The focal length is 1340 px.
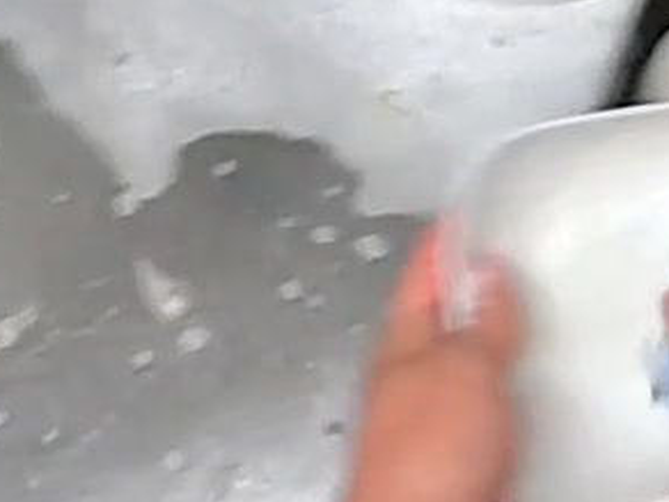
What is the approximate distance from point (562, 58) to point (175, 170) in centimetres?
18.5

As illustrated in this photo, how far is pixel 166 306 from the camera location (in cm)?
58.7

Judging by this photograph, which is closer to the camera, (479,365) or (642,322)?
(479,365)

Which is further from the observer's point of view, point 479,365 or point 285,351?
point 285,351

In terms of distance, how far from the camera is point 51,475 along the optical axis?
0.566 meters

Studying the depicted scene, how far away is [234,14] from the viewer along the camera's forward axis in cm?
63.5

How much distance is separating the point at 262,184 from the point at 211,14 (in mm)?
89

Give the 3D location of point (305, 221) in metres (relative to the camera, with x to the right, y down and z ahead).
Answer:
(-0.013, -0.013, 0.598)

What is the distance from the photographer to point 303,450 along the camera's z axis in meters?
0.561

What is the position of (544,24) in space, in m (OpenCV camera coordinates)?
(0.097, -0.105, 0.614)

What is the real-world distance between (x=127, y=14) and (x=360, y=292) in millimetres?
177

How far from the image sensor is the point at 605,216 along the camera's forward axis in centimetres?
53.1

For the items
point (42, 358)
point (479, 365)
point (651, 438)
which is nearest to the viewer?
point (479, 365)

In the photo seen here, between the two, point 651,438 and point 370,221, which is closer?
point 651,438

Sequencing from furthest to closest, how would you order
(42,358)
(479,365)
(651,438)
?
(42,358) > (651,438) > (479,365)

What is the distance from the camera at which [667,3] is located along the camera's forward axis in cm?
84.0

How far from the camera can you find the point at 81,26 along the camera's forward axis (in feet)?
2.087

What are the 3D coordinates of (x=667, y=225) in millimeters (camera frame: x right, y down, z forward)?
(136, -10, 538)

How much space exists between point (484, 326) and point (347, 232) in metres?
0.131

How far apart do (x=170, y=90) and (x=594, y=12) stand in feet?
0.656

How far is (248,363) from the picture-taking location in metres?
0.575

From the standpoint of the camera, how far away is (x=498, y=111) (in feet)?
2.008

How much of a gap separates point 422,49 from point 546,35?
0.058 m
